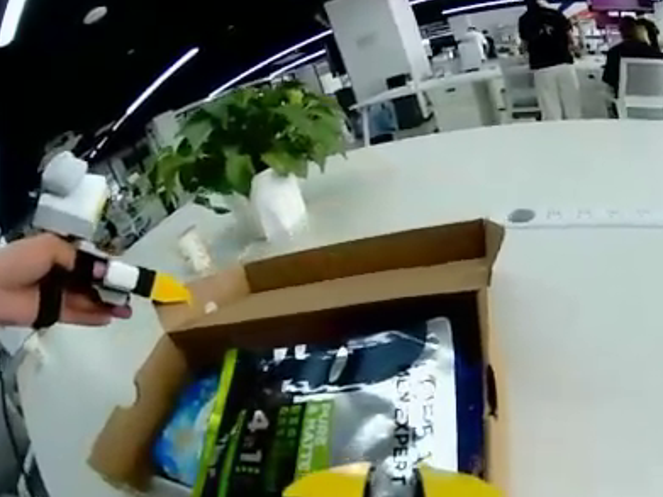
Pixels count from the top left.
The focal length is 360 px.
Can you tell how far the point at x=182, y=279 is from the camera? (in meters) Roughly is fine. 0.73 meters.
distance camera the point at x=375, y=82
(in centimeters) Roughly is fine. 504 centimeters.
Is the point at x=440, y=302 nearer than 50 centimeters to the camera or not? Yes.
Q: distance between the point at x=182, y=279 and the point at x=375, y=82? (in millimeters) 5123 millimeters.
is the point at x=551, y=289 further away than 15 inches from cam No.
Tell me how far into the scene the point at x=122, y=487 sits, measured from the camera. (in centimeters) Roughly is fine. 20 centimeters.
